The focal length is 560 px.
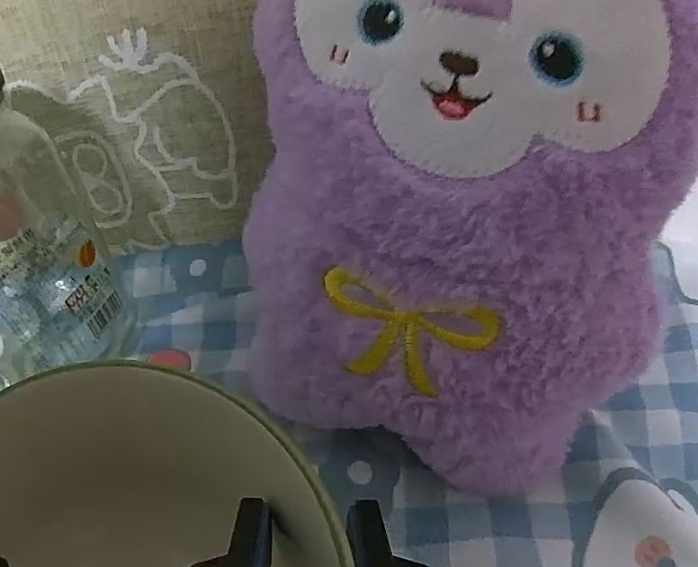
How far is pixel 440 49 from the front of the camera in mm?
113

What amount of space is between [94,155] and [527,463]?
0.213m

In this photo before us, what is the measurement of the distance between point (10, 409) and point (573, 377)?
15.0 centimetres

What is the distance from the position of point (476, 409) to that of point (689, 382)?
0.120m

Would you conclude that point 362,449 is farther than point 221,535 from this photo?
Yes

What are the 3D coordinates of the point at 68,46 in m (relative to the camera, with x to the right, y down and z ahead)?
(-0.107, -0.099, 0.187)

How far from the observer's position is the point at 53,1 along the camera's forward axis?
17.2 centimetres

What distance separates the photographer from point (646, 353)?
144 mm

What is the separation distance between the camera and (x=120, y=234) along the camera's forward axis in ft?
0.845

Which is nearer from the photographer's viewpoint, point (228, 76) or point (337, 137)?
point (337, 137)

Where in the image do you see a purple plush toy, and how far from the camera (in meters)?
(490,139), 0.114 meters

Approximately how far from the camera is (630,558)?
15.0 centimetres

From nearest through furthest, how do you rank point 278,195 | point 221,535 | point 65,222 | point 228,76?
1. point 221,535
2. point 278,195
3. point 65,222
4. point 228,76

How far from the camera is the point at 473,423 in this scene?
0.475 feet

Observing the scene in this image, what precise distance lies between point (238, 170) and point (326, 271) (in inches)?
4.53

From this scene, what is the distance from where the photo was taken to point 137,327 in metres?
0.232

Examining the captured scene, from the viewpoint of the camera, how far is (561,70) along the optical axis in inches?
4.24

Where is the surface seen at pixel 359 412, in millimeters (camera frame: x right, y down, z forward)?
(3, 38, 161)
